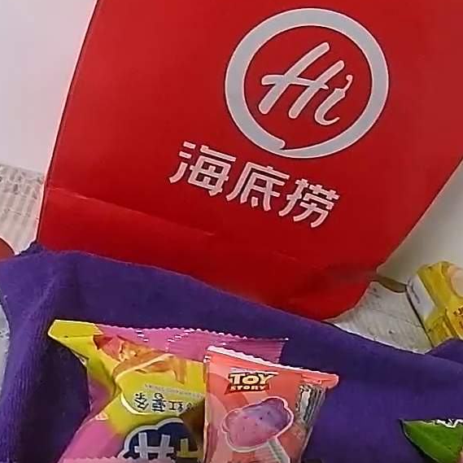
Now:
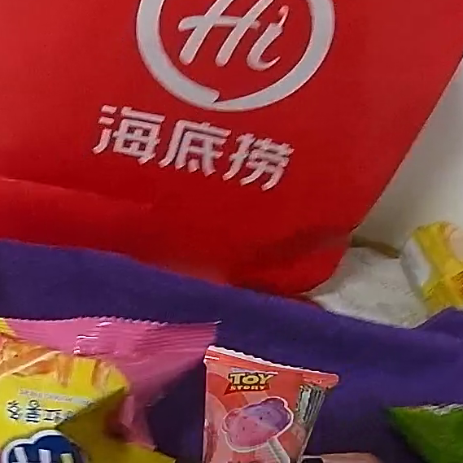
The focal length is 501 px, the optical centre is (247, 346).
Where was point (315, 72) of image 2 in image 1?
[367, 131]
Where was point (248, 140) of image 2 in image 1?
[303, 184]
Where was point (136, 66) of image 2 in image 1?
[220, 111]
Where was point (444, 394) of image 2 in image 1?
[451, 411]
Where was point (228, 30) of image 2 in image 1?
[301, 89]
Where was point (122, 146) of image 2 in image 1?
[196, 178]
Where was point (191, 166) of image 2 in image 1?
[252, 202]
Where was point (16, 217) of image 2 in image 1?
[87, 232]
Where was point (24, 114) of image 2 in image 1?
[110, 140]
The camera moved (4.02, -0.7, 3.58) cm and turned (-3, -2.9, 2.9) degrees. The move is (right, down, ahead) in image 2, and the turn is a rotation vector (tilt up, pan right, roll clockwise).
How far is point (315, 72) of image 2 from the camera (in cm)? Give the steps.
Match in image 1: (367, 131)
Lens distortion: too large to triangulate
Estimated depth ≈ 20.3 cm
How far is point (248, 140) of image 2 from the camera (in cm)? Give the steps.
Match in image 1: (303, 184)
Lens distortion: too large to triangulate
Estimated depth ≈ 22.8 cm
